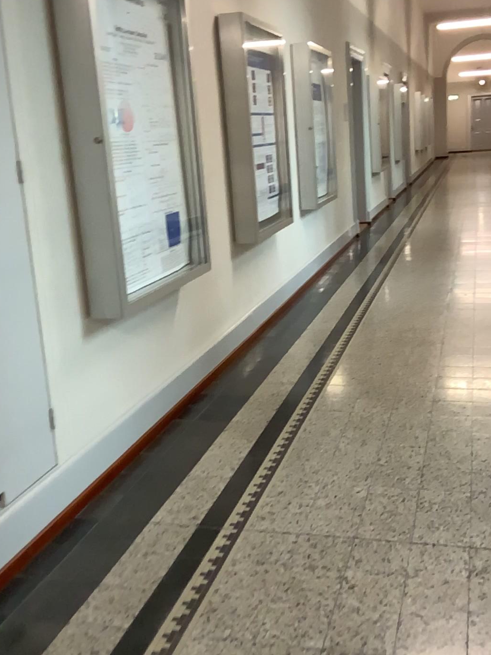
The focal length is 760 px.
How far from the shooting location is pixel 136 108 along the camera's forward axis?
3478mm

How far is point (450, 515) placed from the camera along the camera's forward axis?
2845 millimetres

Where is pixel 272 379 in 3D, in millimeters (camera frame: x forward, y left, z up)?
(4499, -160, -305)

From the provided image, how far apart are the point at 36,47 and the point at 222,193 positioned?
6.47 ft

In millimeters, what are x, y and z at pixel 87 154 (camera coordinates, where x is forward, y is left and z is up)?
(3083, 646, 705)

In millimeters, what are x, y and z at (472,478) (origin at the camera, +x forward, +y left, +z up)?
(3099, -928, -620)

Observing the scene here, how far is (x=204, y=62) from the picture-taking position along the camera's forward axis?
14.5ft

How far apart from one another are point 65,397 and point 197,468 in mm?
699

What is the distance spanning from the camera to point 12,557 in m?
2.71

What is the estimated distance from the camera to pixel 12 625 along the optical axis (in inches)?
96.2

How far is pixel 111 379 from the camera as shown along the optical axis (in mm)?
3463

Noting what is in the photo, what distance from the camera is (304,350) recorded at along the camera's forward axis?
196 inches

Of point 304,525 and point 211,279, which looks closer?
point 304,525

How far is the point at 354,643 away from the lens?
7.30ft

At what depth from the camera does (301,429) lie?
375 cm

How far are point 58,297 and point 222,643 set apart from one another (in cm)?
144

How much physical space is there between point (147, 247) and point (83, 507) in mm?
1216

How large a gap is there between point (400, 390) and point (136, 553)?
1.91 meters

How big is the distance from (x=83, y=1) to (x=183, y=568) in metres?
2.15
